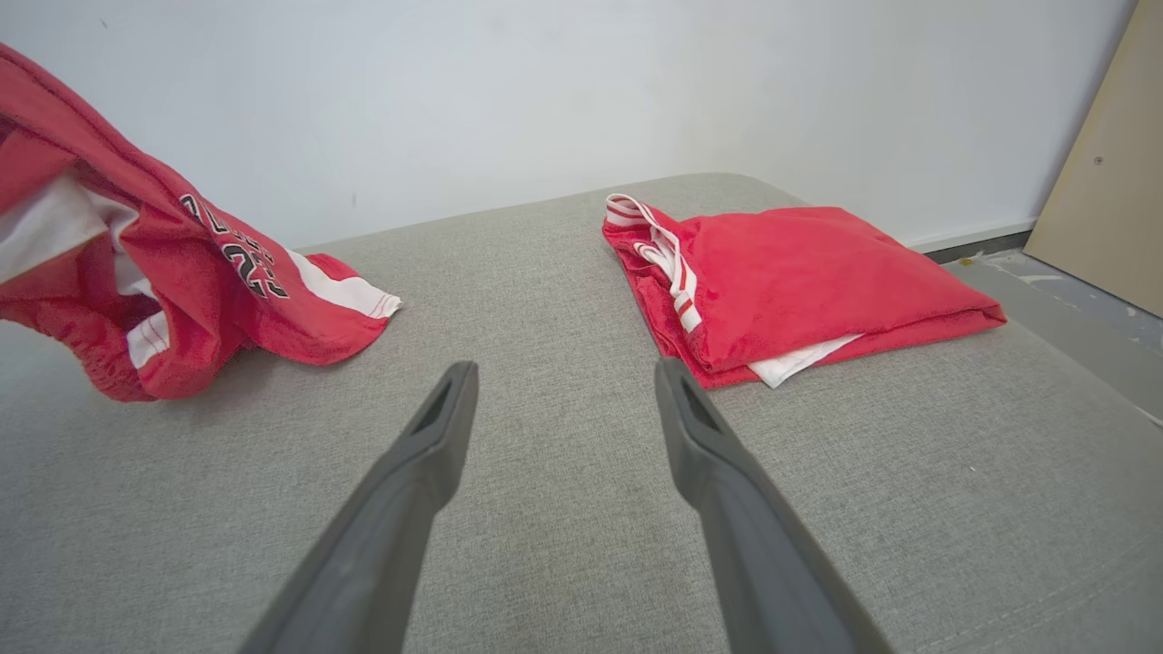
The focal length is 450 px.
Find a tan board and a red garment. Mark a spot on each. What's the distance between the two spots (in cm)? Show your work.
Tan board: pixel (1079, 223), depth ≈ 79.4 cm
Red garment: pixel (785, 289), depth ≈ 25.7 cm
Offset in the image plane ≈ 85.5 cm
Depth offset = 79.4 - 25.7 = 53.7 cm
Straight-line distance = sqrt(offset in the image plane^2 + depth offset^2) = sqrt(85.5^2 + 53.7^2) = 101.0 cm
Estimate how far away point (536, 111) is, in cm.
58.7
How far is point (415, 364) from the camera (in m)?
0.26
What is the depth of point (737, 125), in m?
0.65
